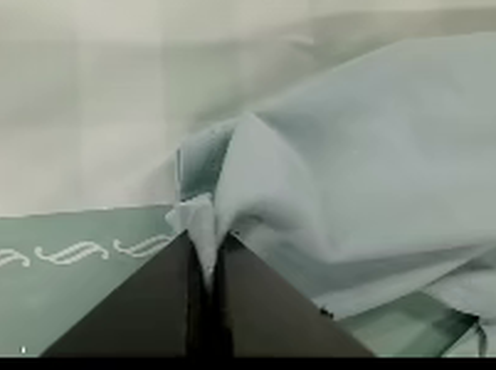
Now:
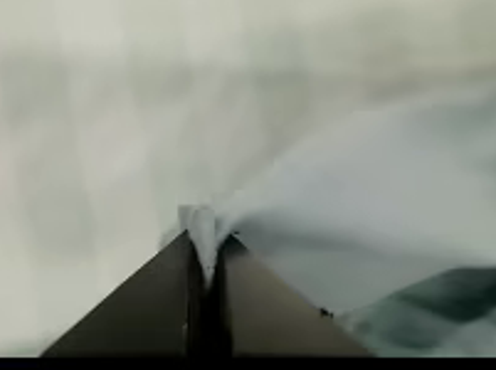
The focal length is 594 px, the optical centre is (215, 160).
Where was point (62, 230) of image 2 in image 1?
[37, 91]
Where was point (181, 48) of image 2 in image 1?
out of view
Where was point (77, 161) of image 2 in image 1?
[67, 2]
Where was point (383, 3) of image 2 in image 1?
out of view
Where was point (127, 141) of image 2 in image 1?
out of view
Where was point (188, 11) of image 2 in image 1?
out of view
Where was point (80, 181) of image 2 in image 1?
[67, 29]
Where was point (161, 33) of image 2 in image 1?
out of view
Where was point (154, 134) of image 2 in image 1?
out of view
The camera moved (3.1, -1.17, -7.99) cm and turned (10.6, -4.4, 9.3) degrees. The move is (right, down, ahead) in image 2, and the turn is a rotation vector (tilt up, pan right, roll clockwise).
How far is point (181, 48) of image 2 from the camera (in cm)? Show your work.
In image 1: out of view, so can't triangulate
Estimated depth ~ 37.9 cm
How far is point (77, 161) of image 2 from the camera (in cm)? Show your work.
In image 1: (67, 2)
Lens distortion: small
Without the rotation = (67, 2) rotated by (-10.6, 4.4, -9.3) degrees = (104, 138)
Disparity in x = 104 - 77 = 27 px
Pixels from centre = 104 - 215 = -111 px
Depth = (focal length * move right - pixels from centre * move ahead) / disparity = (594 * 3.1 - (-111) * (-7.99)) / 27 = (1841.4 - 886.89) / 27 = 954.51 / 27 = 35.4 cm
